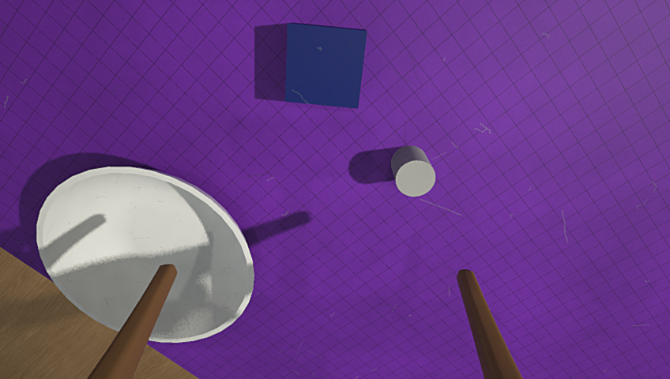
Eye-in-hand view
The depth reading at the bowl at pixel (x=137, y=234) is 20.7 centimetres.
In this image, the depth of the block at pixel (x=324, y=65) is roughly 15.2 centimetres.
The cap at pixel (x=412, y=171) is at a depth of 16.6 centimetres.
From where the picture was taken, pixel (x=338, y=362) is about 25.3 centimetres away.
